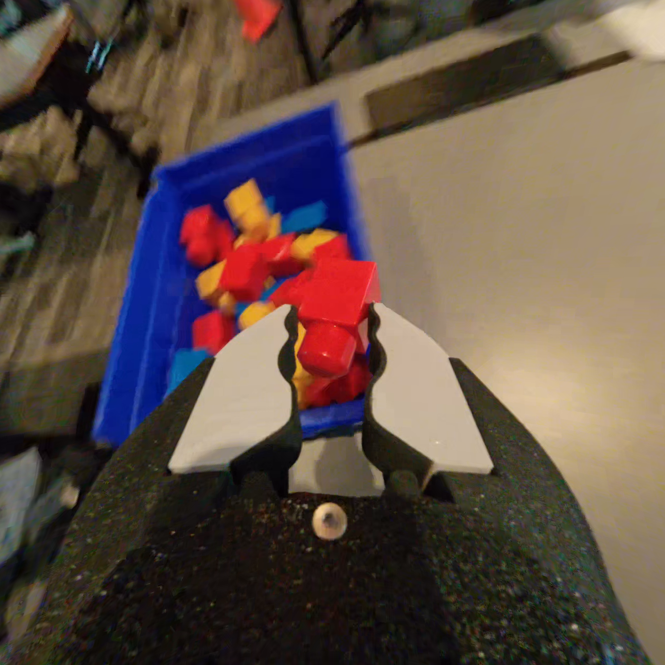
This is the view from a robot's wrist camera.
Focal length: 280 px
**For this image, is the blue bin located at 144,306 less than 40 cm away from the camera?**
Yes.

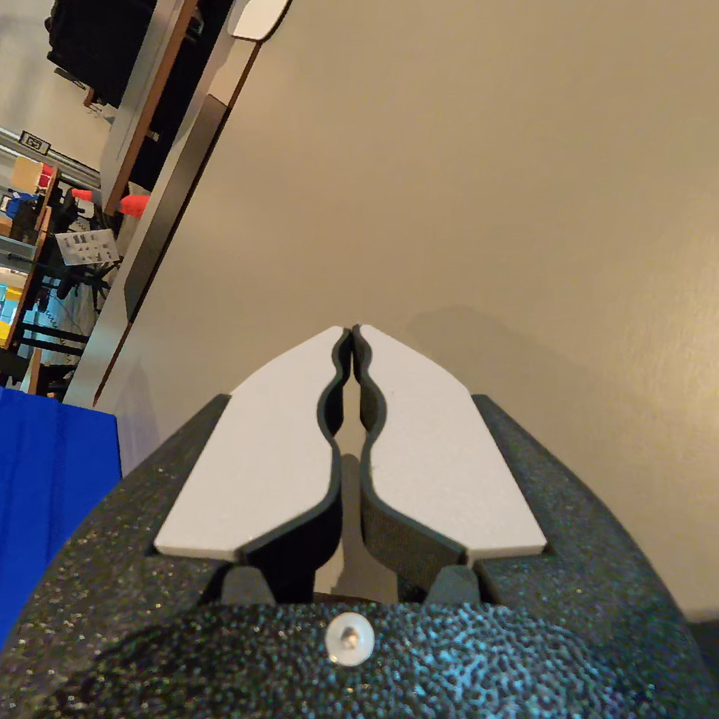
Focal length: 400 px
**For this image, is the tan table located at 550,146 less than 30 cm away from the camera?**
Yes.

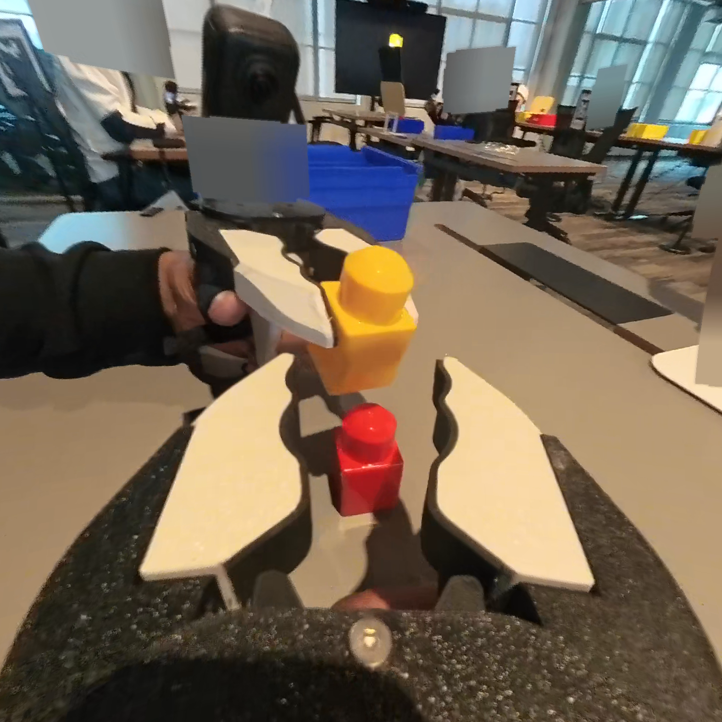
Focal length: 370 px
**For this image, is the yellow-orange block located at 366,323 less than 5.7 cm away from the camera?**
No.

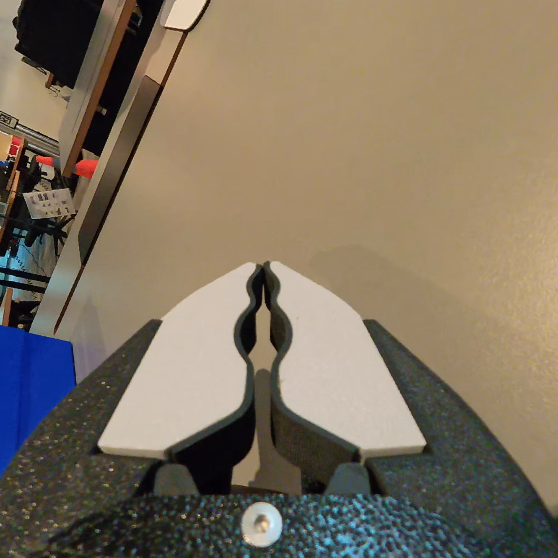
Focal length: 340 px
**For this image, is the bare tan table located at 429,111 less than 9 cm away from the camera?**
No.

